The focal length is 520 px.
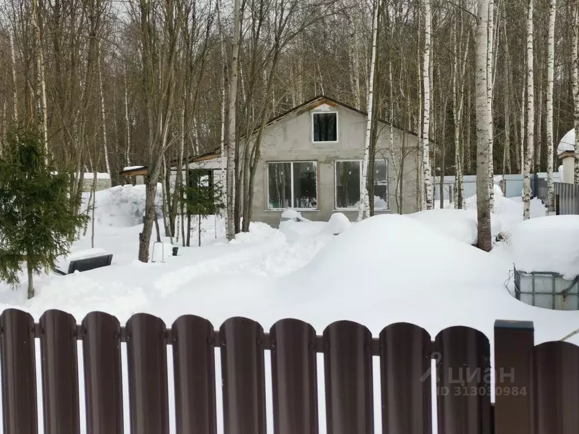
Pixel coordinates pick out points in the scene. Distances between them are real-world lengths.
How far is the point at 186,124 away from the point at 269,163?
586 centimetres

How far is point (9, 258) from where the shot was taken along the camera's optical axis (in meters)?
7.26

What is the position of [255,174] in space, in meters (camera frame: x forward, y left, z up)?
(20.61, 1.33, 1.66)

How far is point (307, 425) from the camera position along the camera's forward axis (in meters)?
2.32

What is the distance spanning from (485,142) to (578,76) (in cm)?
521

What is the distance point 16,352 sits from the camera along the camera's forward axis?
8.87 ft

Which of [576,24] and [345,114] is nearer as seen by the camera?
[576,24]

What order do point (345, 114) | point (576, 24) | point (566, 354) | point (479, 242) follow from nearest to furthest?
point (566, 354)
point (479, 242)
point (576, 24)
point (345, 114)

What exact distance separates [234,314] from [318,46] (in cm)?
2456

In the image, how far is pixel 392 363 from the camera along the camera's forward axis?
2178mm

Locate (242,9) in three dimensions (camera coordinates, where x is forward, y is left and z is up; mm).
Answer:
(15398, 1394, 6118)

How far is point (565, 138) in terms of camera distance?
23000 millimetres

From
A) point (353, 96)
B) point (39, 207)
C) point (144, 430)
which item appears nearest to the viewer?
point (144, 430)

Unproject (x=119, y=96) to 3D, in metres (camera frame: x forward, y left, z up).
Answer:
(31.58, 10.29, 7.31)

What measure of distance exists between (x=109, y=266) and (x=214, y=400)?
7.56 metres

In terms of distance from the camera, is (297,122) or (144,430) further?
(297,122)

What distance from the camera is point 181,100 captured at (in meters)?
15.2

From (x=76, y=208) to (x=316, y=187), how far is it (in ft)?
39.6

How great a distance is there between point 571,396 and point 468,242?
9094mm

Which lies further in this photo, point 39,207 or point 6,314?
point 39,207

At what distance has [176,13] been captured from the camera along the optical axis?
11.3 metres

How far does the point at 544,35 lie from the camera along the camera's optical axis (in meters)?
24.2

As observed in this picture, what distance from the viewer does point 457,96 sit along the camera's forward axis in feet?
73.5
